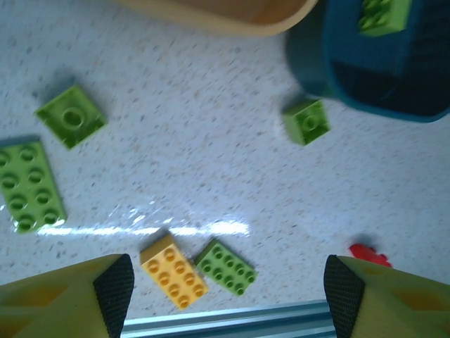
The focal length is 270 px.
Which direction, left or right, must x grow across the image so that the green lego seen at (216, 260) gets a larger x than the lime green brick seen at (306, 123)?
Left.
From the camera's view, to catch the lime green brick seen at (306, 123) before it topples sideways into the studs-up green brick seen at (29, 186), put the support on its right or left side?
Left.
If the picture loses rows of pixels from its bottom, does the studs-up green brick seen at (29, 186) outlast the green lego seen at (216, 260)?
Yes.
